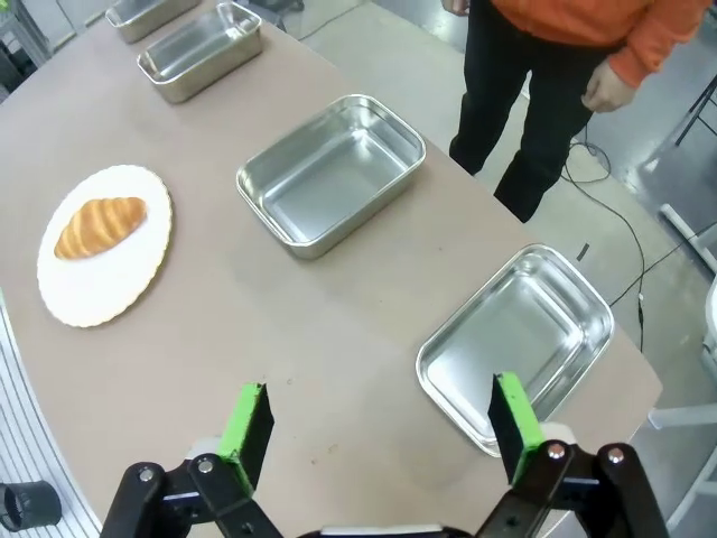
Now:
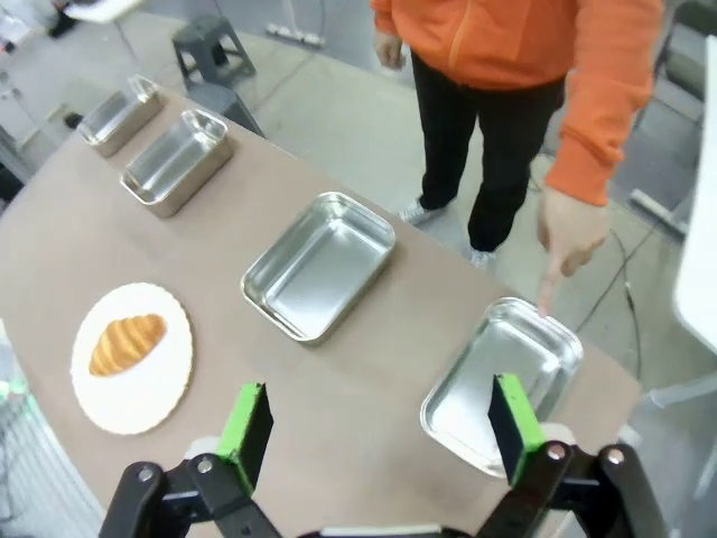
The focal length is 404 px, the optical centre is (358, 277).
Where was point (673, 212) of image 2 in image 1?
[699, 237]
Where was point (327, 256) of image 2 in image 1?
[343, 166]
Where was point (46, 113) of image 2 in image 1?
[86, 18]
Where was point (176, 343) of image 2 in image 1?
[153, 232]
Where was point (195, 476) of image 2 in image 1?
on the gripper
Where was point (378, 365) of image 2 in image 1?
[376, 296]
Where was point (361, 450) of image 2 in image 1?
[336, 391]
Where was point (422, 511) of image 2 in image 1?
[394, 480]
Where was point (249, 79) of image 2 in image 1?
[296, 13]
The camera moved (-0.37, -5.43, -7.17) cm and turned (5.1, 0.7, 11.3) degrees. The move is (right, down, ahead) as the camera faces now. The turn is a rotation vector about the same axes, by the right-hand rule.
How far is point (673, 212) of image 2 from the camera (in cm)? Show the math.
Same point in image 1: (699, 237)
Lens distortion: too large to triangulate
Depth ≈ 138.0 cm
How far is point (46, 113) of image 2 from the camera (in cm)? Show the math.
Same point in image 1: (86, 18)
Lens distortion: too large to triangulate
Depth ≈ 260.2 cm
